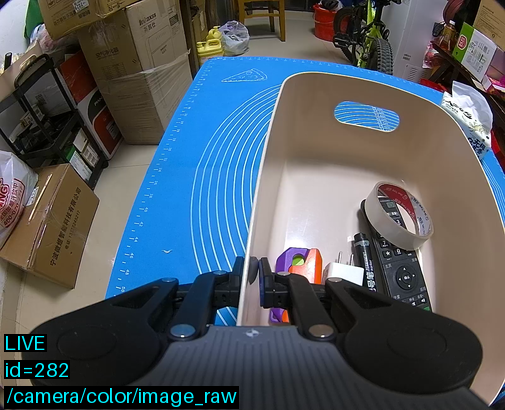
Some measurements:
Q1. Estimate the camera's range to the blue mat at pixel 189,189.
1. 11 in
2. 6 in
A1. 1

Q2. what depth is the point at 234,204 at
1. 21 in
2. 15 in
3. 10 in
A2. 3

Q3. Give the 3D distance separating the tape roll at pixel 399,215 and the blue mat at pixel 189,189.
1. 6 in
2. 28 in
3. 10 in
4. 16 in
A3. 3

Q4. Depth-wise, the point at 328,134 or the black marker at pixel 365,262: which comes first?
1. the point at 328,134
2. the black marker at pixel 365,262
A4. 2

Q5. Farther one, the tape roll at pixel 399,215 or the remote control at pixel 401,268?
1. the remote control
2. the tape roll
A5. 2

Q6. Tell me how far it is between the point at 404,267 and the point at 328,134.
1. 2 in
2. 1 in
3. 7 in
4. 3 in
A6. 3

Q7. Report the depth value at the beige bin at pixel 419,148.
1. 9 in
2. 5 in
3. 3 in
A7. 1

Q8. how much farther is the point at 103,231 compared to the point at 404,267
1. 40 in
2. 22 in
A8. 2

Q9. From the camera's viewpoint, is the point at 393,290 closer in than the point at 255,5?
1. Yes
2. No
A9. 1

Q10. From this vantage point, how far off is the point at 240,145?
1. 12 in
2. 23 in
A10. 1

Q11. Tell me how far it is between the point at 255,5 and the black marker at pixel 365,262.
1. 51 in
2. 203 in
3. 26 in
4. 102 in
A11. 4

